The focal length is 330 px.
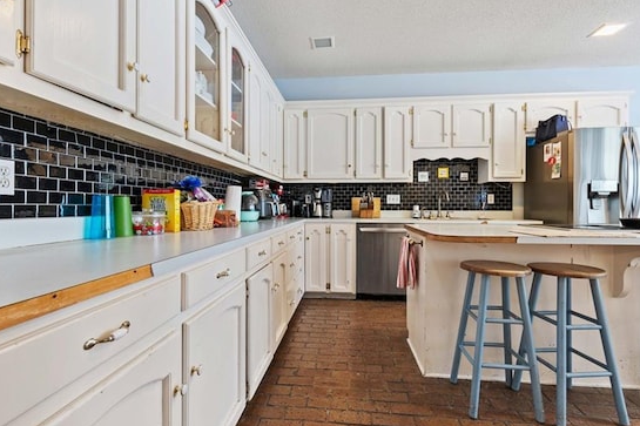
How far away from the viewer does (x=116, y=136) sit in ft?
4.83

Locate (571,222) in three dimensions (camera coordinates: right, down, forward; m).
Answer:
(2.33, 0.09, 3.19)

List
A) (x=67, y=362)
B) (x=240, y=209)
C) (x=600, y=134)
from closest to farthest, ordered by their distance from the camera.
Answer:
(x=67, y=362), (x=240, y=209), (x=600, y=134)

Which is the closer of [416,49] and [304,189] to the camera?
[416,49]

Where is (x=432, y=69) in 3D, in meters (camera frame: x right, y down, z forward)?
(1.31, -1.68, 3.94)

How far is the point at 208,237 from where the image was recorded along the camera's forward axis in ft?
4.72

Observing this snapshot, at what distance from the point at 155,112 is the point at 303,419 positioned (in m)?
1.52

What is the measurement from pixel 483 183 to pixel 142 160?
371cm

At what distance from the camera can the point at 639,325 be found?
188 cm

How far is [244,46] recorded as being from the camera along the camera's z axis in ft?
7.96

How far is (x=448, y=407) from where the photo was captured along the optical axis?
1.68 meters

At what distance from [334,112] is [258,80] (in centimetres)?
123

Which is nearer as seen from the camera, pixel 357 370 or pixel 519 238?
pixel 519 238

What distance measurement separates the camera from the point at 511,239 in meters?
1.66

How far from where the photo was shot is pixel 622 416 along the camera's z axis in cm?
157

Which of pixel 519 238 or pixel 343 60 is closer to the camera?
pixel 519 238

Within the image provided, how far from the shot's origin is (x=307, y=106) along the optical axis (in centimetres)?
389

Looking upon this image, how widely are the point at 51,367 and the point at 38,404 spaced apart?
49 millimetres

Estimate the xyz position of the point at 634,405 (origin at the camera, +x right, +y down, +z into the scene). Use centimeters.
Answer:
(157, 96, 173)

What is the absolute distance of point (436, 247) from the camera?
1977 millimetres

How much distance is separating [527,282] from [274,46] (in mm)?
2950

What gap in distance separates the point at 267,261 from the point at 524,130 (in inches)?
134

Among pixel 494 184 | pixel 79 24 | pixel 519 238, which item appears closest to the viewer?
pixel 79 24
